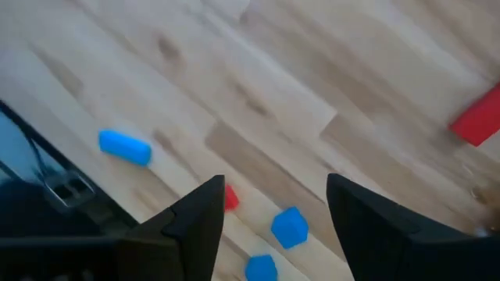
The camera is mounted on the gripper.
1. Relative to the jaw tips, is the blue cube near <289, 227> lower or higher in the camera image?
lower
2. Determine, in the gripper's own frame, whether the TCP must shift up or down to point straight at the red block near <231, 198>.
down
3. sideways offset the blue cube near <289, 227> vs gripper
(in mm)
27 mm right
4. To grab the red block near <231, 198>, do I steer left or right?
left
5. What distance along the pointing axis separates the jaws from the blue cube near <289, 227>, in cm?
about 13.4 cm
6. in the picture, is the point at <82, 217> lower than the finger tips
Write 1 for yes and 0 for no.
1
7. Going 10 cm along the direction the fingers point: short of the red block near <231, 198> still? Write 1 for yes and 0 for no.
1
